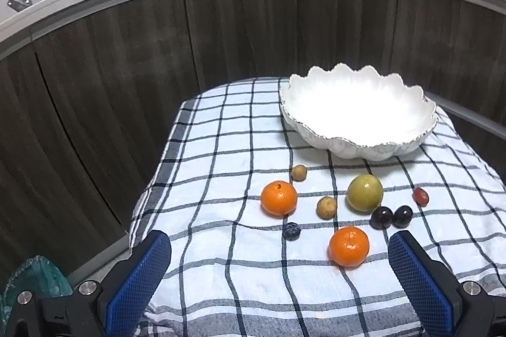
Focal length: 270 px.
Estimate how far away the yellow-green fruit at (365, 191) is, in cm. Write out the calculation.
Actual size ≈ 4.8 cm
Edges: (359, 211), (371, 175)
Size in the image = √((371 - 359)² + (211 - 175)²) = 38 px
Distance from the camera = focal length × actual size / size in the image = 270 × 4.8 / 38 = 34.1 cm
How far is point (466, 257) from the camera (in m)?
0.25
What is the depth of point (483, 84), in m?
0.56
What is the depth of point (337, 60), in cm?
88.4
